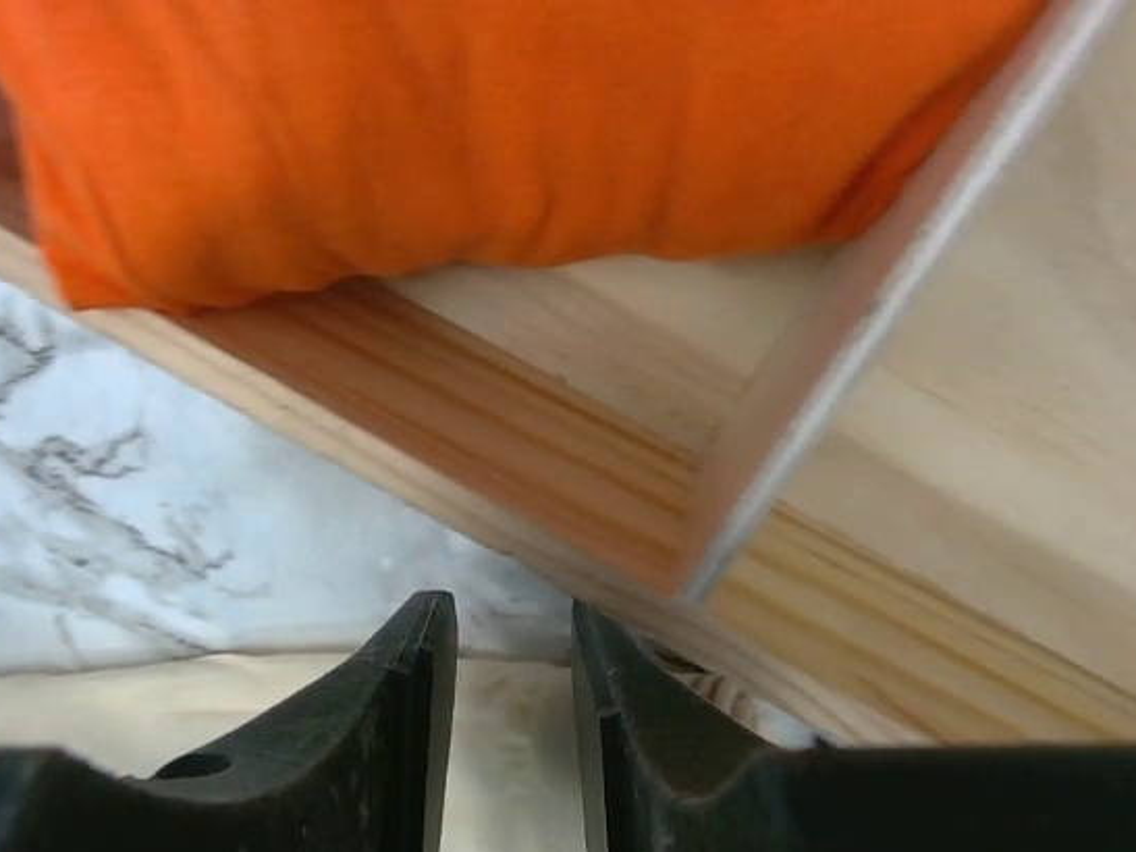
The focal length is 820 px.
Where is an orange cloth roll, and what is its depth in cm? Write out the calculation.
Position in the image: (227, 150)
Endpoints: (23, 155), (925, 155)
Size in pixels = 925 - 23 = 902 px
Physical size ≈ 9.8 cm
Depth = focal length * physical size / size in pixels = 820 * 9.8 / 902 = 8.9 cm
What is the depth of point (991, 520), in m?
0.130
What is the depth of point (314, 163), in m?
0.082
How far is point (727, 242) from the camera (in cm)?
9.4
